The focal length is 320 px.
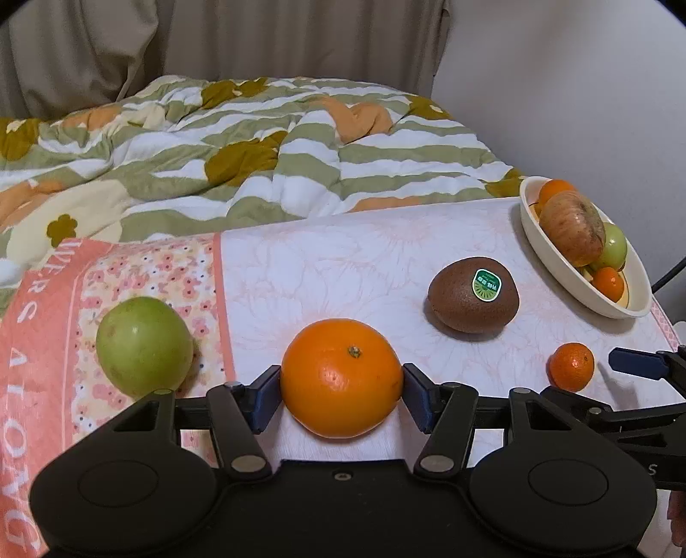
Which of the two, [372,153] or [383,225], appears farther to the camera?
[372,153]

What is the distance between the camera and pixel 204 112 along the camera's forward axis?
71.3cm

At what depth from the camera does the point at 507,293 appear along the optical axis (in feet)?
0.59

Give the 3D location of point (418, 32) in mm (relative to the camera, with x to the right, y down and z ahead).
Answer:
(318, -1117, 963)

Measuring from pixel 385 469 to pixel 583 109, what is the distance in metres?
1.00

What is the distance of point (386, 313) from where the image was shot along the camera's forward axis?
0.20 metres

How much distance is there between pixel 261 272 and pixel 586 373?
23.5cm

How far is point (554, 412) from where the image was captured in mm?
77

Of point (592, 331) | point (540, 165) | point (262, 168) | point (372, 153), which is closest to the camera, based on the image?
point (592, 331)

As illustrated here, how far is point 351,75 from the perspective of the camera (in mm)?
1134

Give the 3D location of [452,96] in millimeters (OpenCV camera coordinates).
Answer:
(438, -810, 1042)

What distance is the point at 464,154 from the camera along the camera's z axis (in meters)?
0.73

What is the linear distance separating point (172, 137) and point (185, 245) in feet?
1.81

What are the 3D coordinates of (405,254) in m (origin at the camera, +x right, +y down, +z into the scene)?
(0.047, -0.033, 0.235)

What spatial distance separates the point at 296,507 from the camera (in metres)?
0.05

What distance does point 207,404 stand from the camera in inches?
3.68

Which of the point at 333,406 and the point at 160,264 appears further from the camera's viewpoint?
the point at 160,264

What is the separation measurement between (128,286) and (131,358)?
0.09 meters

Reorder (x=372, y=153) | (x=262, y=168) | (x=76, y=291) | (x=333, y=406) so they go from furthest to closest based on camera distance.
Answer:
(x=372, y=153), (x=262, y=168), (x=76, y=291), (x=333, y=406)

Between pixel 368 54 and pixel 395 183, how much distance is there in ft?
3.06

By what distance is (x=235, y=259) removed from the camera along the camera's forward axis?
208 mm

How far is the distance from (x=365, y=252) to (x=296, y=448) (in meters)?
0.14
